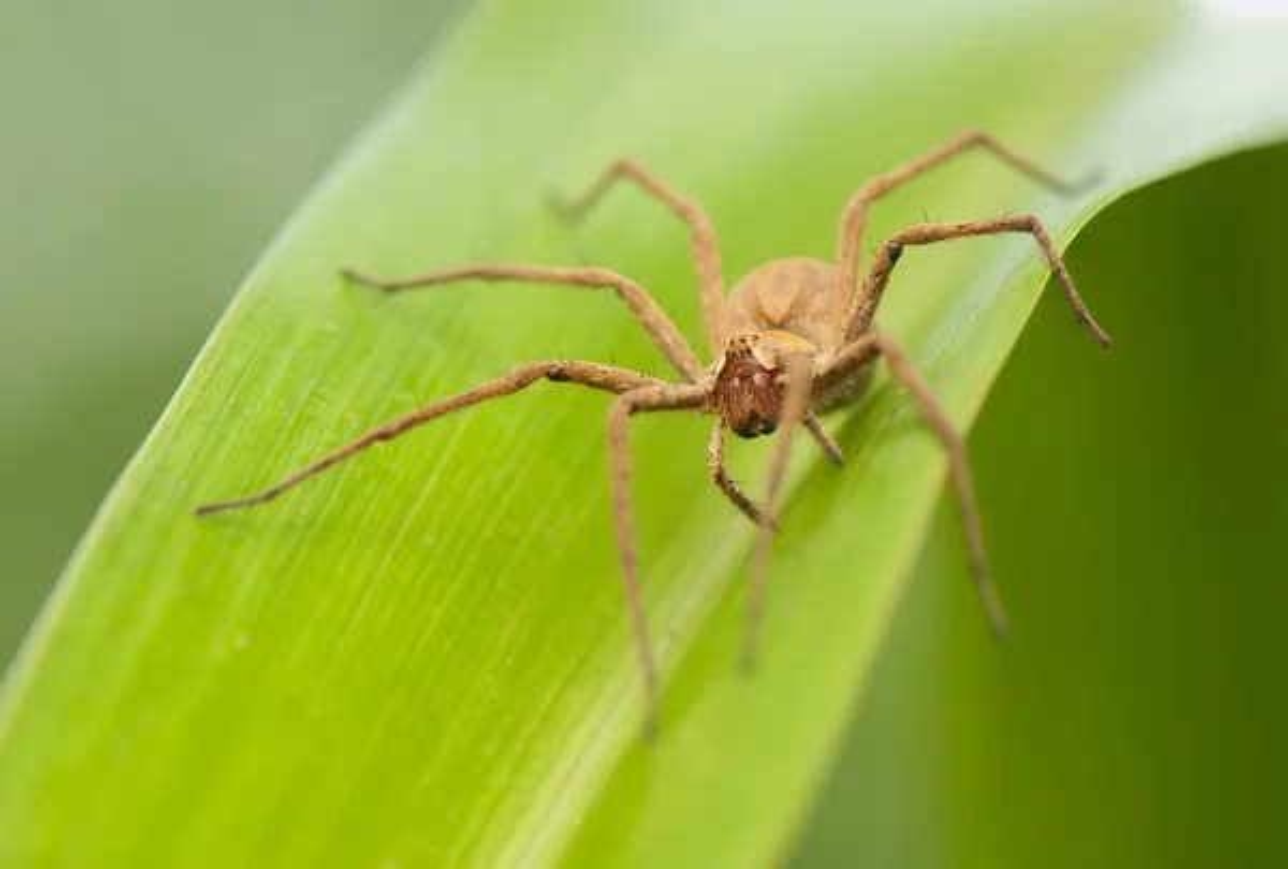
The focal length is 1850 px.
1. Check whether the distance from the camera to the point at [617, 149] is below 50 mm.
No.
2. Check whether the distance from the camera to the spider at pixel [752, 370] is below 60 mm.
No.
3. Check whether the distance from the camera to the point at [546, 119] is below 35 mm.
No.
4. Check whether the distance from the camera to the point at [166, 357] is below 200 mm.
Yes.
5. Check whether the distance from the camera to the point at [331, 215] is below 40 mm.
No.
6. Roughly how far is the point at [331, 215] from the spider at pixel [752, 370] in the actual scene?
Approx. 0.8 in.
